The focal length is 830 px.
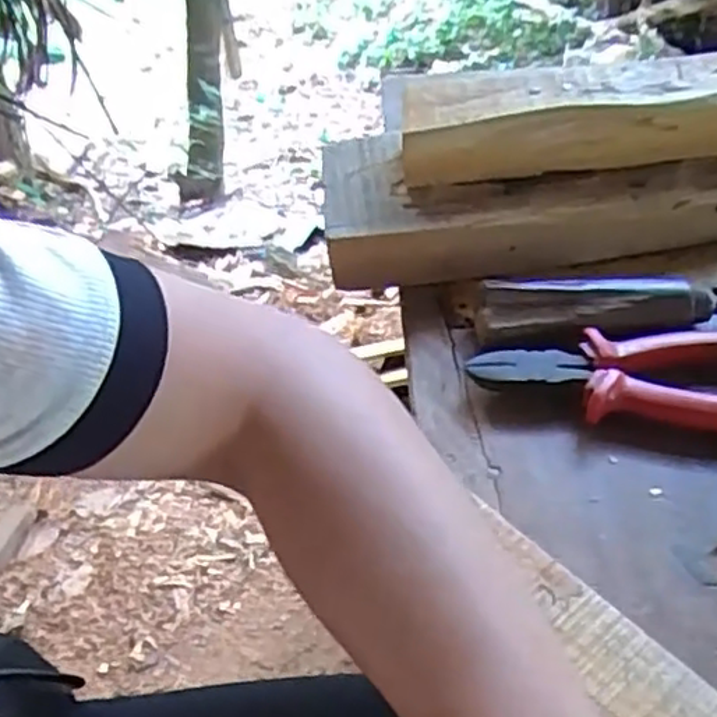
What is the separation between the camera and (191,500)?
4.577 feet

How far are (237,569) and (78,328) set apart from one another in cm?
102.6

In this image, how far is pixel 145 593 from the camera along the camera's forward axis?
1.231 meters

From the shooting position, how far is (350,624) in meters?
0.301

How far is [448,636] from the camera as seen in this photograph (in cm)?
27.4

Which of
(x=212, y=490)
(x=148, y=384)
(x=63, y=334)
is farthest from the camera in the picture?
(x=212, y=490)

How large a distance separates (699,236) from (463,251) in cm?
13.9

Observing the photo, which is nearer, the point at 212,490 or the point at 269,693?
the point at 269,693

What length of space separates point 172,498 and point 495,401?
107.5 centimetres

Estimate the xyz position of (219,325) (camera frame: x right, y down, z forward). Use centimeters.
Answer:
(-5.7, -1.3, 34.7)

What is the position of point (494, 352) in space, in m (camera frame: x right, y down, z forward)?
(0.070, -0.003, 0.424)

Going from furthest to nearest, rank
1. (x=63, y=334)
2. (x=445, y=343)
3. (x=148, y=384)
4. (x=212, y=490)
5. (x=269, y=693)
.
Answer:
(x=212, y=490), (x=269, y=693), (x=445, y=343), (x=148, y=384), (x=63, y=334)

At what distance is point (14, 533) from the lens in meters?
1.376

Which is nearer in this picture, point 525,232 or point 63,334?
point 63,334

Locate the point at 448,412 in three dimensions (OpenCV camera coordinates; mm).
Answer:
(47, 28, 427)

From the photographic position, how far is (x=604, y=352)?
0.420m

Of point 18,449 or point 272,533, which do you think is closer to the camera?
point 18,449

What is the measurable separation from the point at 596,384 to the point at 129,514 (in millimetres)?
1123

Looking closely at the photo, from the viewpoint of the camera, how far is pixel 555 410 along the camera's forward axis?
410 mm

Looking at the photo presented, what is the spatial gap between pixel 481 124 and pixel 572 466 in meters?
0.198

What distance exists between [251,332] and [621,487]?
0.184m

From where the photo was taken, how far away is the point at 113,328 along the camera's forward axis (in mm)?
301

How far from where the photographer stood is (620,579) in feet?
1.141
